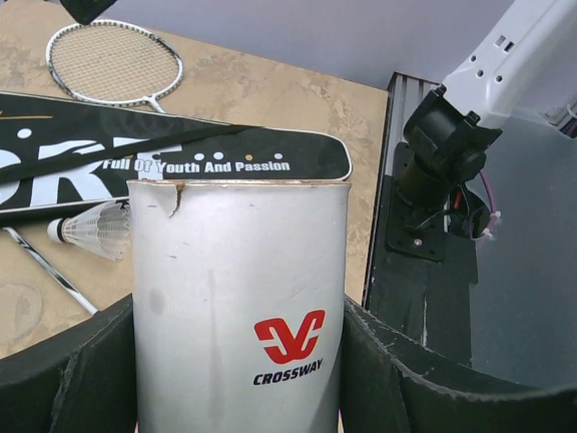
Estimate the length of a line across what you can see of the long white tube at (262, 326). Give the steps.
Physical size ≈ 5.5 cm
Endpoints: (135, 326), (341, 326)
Size in pixels = 341 - 135 = 206 px
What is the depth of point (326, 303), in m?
0.099
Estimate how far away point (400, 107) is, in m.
0.644
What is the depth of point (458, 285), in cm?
44.8
